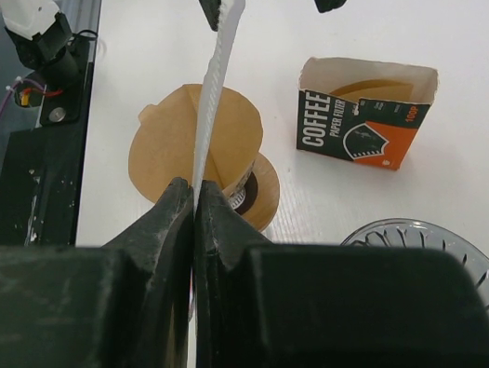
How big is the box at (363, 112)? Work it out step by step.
Actual size: about 13.0 cm
Edge pixels: (299, 104), (423, 120)
Size in the image = sqrt((423 - 299)^2 + (120 - 104)^2) = 125 px
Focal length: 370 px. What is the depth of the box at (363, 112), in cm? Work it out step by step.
Distance = focal length * actual size / size in the image = 370 * 13.0 / 125 = 38.5 cm
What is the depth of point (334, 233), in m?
0.443
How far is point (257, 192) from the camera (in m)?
0.334
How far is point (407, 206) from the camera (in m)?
0.445
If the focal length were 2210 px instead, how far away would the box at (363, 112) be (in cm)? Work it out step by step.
Distance = focal length * actual size / size in the image = 2210 * 13.0 / 125 = 229.8 cm
